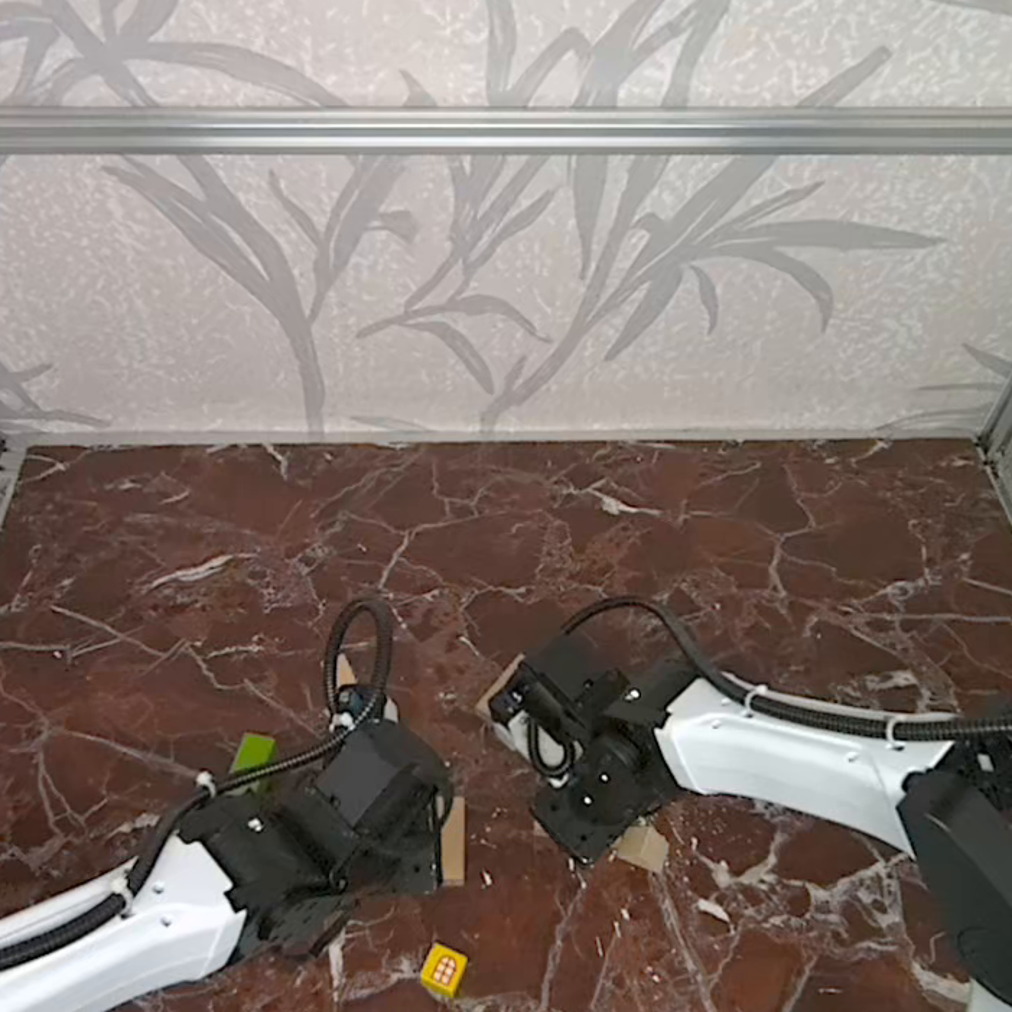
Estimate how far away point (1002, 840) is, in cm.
49.1
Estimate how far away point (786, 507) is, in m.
1.182
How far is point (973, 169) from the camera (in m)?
1.028
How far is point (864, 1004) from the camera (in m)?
0.844
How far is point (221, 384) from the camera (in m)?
1.224
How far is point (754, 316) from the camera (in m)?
1.164
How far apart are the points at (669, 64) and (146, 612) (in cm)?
72.7
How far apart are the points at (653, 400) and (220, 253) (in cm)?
51.7
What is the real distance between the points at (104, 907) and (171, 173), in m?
0.742
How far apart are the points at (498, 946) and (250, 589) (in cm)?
44.5
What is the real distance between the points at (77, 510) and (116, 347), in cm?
18.6
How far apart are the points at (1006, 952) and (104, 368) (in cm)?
103.2
